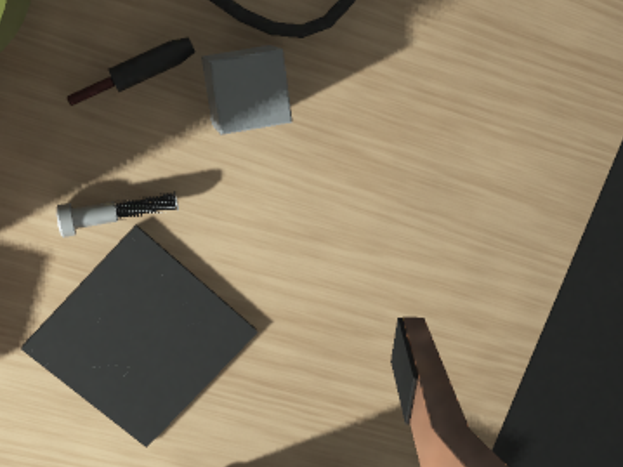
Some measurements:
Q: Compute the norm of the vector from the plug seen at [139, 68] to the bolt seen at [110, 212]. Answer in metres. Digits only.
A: 0.054
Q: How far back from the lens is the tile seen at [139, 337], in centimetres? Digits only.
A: 33.8
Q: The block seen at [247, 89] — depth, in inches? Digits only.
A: 11.8
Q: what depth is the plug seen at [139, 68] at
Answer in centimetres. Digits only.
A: 30.6
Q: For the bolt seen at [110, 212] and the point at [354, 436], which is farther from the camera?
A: point at [354, 436]
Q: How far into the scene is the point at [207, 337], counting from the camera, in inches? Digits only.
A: 13.6
